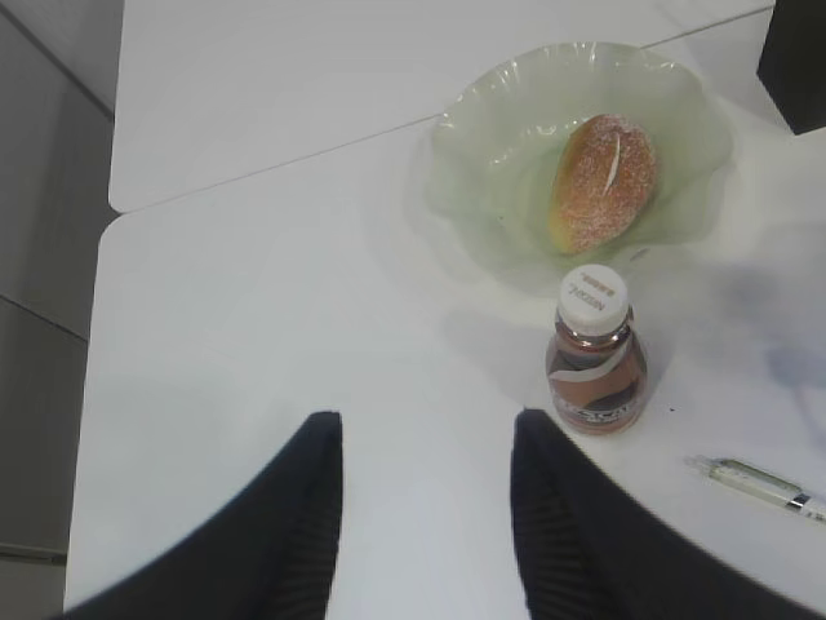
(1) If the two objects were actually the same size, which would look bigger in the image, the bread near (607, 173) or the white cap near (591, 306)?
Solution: the white cap
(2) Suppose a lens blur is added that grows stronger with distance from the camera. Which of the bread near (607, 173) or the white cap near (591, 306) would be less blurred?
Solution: the white cap
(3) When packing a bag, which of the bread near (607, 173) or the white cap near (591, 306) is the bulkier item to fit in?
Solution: the bread
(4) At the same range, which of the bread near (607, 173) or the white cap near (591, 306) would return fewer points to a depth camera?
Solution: the white cap
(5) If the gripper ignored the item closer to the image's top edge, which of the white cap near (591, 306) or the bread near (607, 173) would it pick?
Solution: the white cap
